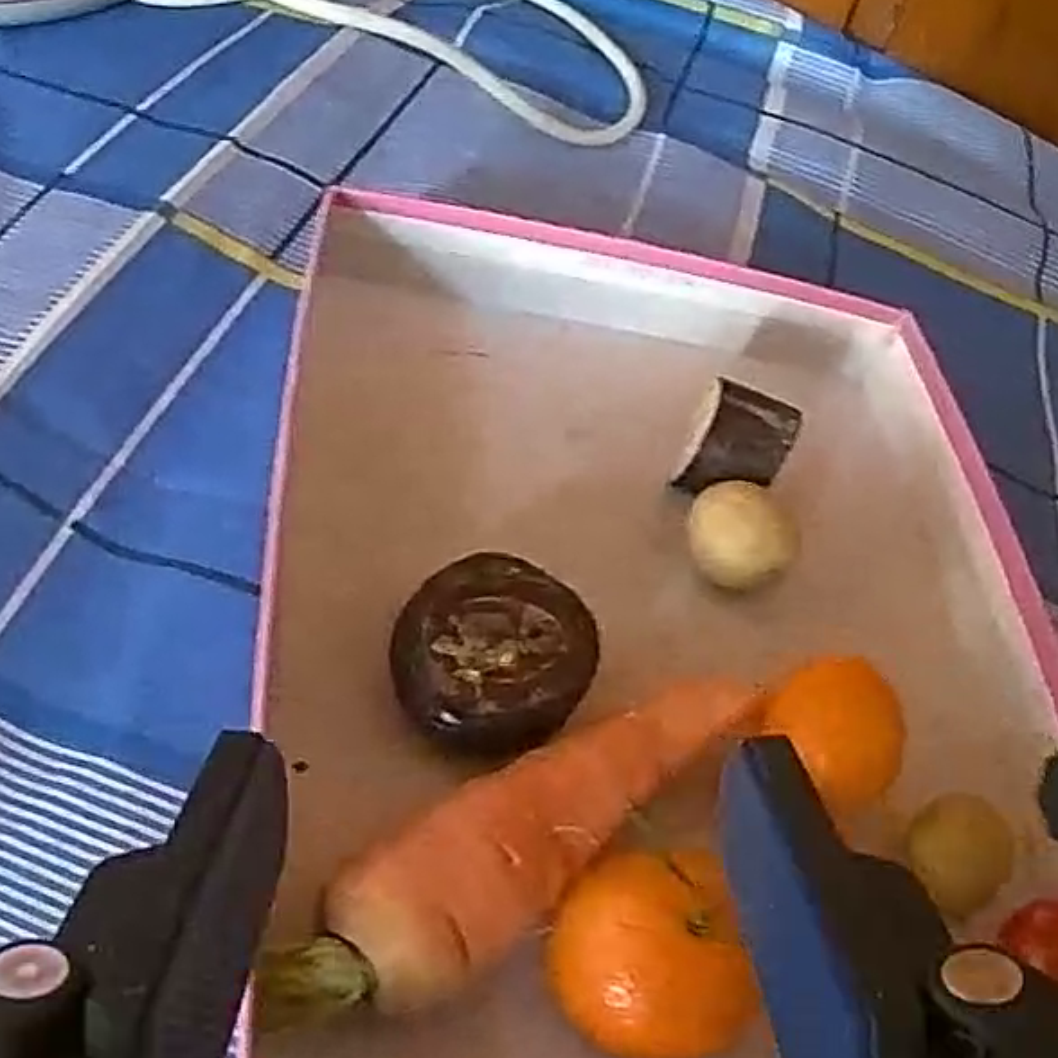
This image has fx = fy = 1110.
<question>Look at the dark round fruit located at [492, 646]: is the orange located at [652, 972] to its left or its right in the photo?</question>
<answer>Right.</answer>
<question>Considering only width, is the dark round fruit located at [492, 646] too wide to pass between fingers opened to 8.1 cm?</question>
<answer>No.</answer>
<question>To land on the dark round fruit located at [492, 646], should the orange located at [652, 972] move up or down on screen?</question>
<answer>Up.</answer>
